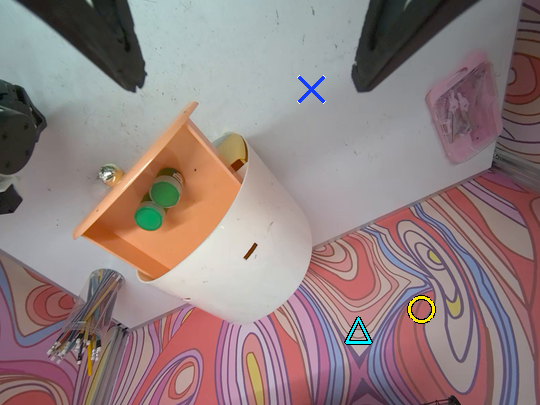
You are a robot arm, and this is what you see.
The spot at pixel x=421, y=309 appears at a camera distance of 19 inches.
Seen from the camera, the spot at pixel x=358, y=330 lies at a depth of 20 inches.
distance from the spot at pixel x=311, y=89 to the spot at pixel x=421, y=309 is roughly 18 inches
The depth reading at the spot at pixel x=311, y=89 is 17 inches.
